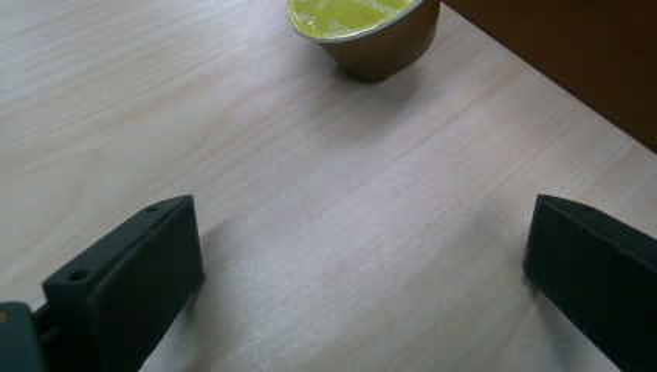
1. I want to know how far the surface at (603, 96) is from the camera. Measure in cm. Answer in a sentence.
From the lens, the surface at (603, 96) is about 11.9 centimeters away.
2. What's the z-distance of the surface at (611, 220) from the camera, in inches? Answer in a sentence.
The estimated depth of the surface at (611, 220) from the camera is 2.8 inches.
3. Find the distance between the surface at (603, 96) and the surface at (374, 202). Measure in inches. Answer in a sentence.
The distance separating the surface at (603, 96) and the surface at (374, 202) is roughly 3.6 inches.
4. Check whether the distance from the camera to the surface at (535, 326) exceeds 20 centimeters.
No
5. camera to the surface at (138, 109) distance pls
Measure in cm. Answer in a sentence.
From the lens, the surface at (138, 109) is about 12.6 centimeters away.
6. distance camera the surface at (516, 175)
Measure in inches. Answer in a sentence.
The distance between the lens and the surface at (516, 175) is 4.5 inches.
